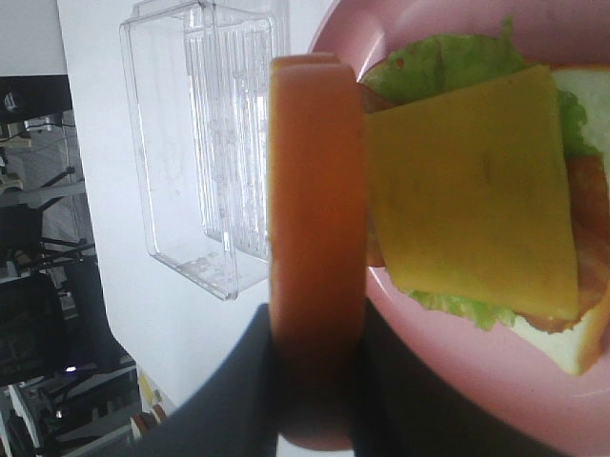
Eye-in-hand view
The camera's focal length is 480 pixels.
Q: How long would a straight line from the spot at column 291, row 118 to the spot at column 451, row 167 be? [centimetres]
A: 10.9 centimetres
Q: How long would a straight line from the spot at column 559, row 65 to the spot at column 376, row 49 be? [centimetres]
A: 8.9 centimetres
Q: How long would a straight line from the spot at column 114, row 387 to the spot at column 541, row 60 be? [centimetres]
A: 232.5 centimetres
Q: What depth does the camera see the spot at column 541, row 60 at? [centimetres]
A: 17.6 centimetres
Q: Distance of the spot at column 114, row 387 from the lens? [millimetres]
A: 2135 millimetres
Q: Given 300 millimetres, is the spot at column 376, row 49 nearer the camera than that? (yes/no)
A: yes
